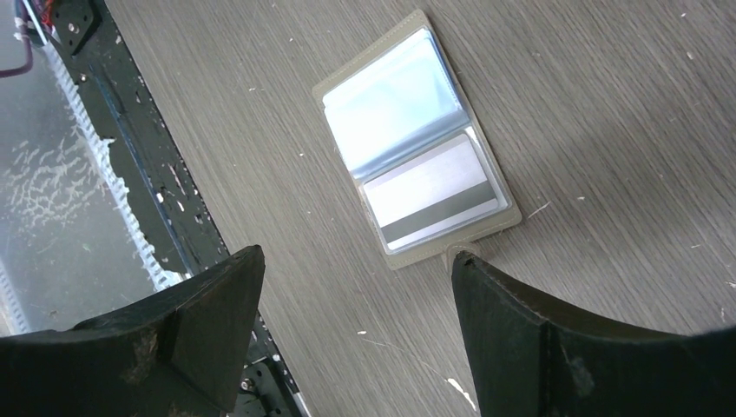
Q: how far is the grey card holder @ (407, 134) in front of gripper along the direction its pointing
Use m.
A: 0.129 m
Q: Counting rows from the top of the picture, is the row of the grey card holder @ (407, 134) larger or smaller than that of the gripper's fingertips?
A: Smaller
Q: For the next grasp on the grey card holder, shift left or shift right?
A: Right
